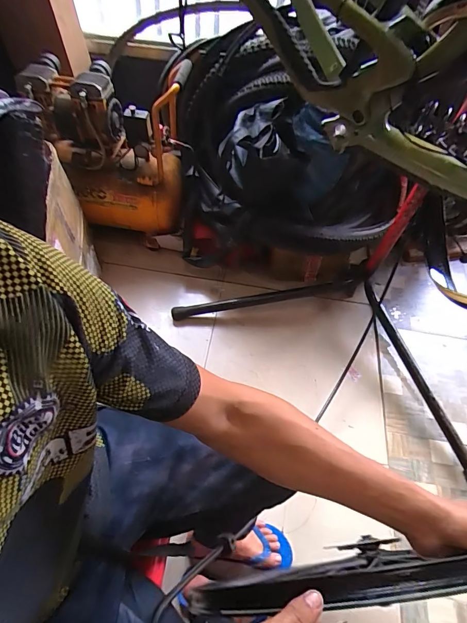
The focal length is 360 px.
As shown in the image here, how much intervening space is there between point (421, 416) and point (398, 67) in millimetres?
985

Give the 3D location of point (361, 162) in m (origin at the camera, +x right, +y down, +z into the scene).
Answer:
(0.410, -0.478, 1.168)

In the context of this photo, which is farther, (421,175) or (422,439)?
(422,439)

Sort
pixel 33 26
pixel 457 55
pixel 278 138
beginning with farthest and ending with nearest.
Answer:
pixel 33 26
pixel 278 138
pixel 457 55

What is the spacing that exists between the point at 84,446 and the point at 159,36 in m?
1.671

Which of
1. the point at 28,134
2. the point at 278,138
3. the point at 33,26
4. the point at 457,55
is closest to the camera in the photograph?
the point at 457,55

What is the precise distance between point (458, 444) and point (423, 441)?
0.096 m

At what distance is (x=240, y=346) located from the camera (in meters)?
1.298

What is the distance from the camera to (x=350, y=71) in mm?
629

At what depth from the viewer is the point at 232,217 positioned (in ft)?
3.910

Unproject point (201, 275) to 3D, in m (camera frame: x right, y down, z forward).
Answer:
(-0.126, -0.140, 1.424)

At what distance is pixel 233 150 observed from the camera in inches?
42.68

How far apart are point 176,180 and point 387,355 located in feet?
3.160

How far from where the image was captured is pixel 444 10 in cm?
53.0

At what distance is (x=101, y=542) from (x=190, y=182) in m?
1.120

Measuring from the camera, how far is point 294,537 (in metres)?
0.950

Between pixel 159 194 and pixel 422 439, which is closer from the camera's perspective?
pixel 422 439

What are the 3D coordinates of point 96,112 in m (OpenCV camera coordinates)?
(-0.414, -0.603, 1.101)

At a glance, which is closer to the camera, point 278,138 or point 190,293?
point 278,138

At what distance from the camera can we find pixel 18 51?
4.169 ft

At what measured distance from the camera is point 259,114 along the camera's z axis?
43.36 inches

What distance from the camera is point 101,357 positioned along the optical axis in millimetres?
282

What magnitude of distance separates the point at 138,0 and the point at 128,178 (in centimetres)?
63.9
